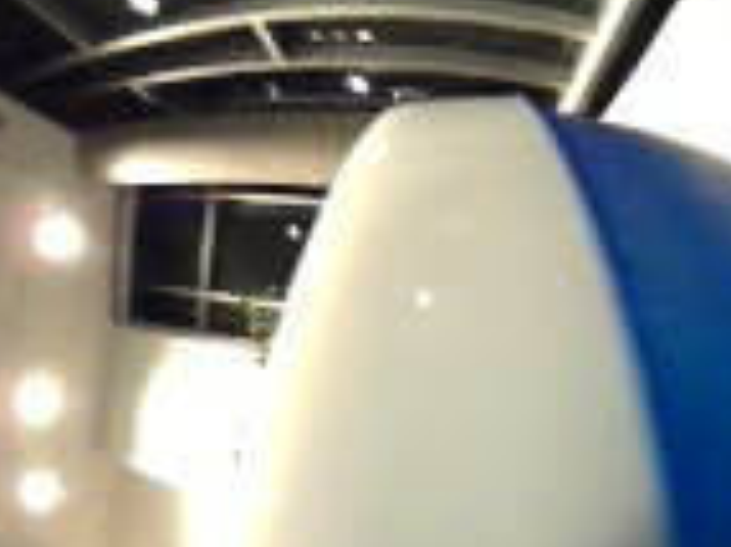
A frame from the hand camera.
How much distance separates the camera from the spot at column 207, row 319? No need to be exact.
367 cm.
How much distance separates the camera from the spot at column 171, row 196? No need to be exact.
378 cm.
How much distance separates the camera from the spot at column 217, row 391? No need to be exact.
320 cm.
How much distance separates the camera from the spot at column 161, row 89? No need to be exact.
285 cm.
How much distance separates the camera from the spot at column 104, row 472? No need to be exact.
326 cm.
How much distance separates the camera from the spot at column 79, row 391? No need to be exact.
305 cm.
